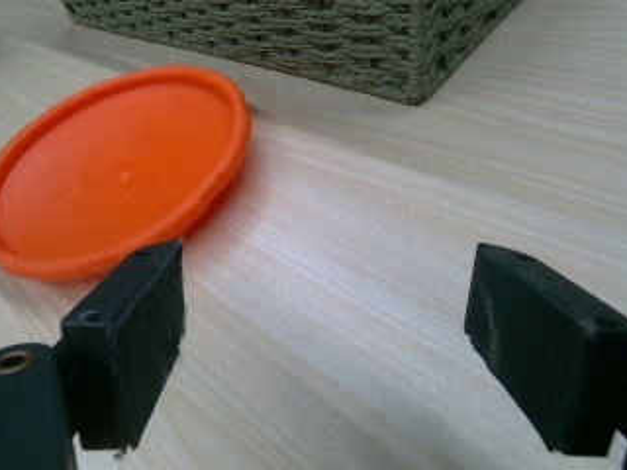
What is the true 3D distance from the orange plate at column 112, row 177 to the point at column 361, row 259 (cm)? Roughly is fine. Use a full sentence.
The 3D distance between the orange plate at column 112, row 177 and the point at column 361, row 259 comes to 15cm.
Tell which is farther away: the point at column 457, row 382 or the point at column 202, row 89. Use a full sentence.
Out of the point at column 457, row 382 and the point at column 202, row 89, the one further from the camera is the point at column 202, row 89.
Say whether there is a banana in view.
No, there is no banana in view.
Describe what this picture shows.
A round orange plate-like object and part of a green woven basket rest on a pale wood-grain surface, with two dark gripper fingers in the foreground.
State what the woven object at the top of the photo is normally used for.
It is normally used for storing or carrying things.
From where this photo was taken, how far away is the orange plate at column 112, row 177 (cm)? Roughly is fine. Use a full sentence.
From where the picture was taken, the orange plate at column 112, row 177 is about 23cm away.
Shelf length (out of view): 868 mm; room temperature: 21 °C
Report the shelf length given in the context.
The shelf length is given as 868 mm.
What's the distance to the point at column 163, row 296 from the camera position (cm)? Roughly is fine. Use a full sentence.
By my estimate, the point at column 163, row 296 is 8cm from the camera.
